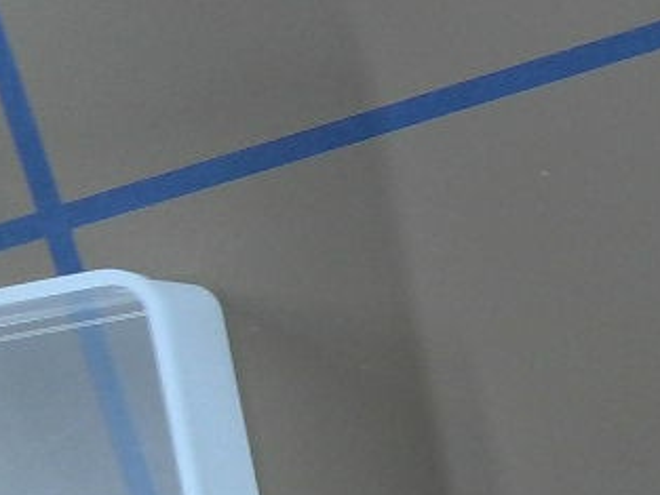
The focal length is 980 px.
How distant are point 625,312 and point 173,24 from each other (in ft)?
0.66

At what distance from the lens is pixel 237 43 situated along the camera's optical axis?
1.235 feet

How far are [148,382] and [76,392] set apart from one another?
27 mm

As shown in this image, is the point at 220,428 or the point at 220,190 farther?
the point at 220,190

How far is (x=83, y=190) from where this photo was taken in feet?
1.26

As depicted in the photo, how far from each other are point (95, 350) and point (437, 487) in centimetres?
13.9

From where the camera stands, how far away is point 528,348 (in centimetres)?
36.8

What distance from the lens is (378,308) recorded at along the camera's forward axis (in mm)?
373

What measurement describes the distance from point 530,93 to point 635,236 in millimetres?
68

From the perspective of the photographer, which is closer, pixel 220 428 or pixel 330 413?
pixel 220 428

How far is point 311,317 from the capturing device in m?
0.38

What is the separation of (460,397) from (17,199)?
183 millimetres

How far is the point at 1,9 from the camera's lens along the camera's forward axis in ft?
1.26

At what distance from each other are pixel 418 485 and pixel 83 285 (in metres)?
0.16

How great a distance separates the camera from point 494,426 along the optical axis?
370 mm

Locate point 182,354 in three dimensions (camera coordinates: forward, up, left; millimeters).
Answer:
(280, -30, 41)

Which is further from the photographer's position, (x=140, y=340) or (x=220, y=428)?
(x=140, y=340)

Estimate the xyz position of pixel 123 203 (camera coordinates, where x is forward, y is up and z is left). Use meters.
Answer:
(0.382, 0.017, 0.077)

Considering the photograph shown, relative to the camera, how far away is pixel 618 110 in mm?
363

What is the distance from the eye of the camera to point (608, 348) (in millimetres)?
365

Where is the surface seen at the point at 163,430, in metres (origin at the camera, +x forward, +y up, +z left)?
(0.381, -0.069, 0.062)
